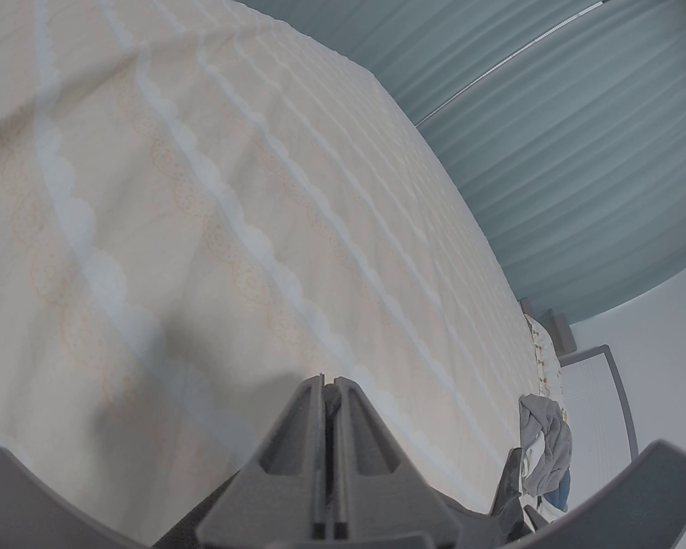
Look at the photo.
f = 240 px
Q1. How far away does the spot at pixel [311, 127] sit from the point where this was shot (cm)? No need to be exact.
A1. 23 centimeters.

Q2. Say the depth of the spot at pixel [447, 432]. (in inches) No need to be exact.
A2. 8 inches.

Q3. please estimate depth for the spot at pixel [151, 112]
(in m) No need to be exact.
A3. 0.10 meters.

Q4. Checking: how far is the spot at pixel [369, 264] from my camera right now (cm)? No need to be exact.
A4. 21 centimeters.

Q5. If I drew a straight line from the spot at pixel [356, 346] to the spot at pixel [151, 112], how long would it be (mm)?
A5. 209 millimeters.

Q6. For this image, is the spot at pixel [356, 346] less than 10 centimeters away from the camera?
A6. No.

